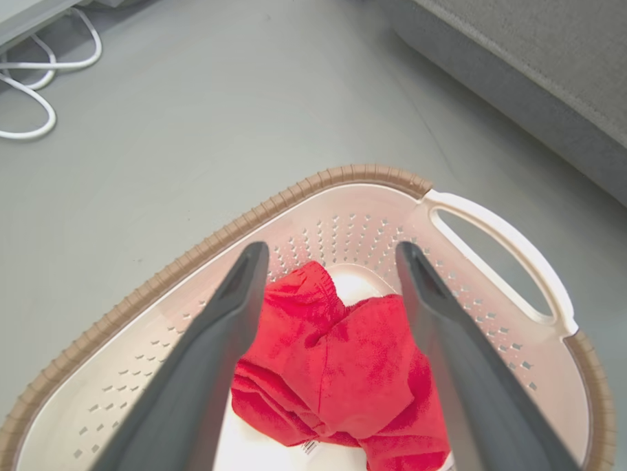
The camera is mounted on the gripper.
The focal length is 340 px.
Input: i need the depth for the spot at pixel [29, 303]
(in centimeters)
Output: Approx. 35.2 centimetres.
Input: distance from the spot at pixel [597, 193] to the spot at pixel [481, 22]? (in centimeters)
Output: Approx. 25.3 centimetres.
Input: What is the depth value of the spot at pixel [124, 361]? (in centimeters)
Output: Approx. 23.0 centimetres.
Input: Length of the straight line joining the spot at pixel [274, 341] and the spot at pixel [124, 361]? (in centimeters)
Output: Approx. 9.9 centimetres.
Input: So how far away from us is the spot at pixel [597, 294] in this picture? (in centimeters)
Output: Approx. 32.9 centimetres.
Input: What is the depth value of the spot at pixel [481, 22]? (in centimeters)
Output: Approx. 28.3 centimetres.
